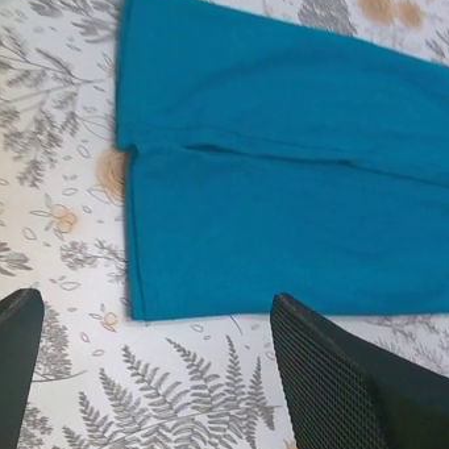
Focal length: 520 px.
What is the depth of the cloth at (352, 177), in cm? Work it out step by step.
Physical span ~ 22.0 cm
Edge pixels: (352, 38), (352, 314)
Apparent span = 314 - 38 = 276 px
Depth = focal length * physical span / apparent span = 520 * 22.0 / 276 = 41.4 cm
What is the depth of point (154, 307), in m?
0.319
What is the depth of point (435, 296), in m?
0.411
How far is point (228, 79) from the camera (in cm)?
36.7
